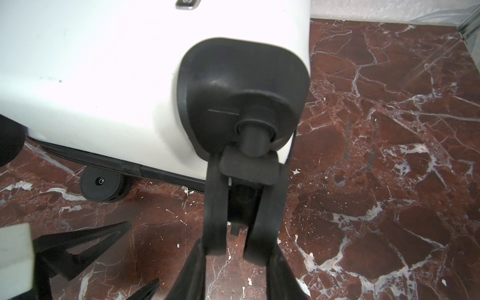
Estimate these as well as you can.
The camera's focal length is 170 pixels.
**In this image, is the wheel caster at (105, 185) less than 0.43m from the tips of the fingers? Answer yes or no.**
Yes

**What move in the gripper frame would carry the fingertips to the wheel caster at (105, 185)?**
Left 0.191m, down 0.072m, forward 0.148m

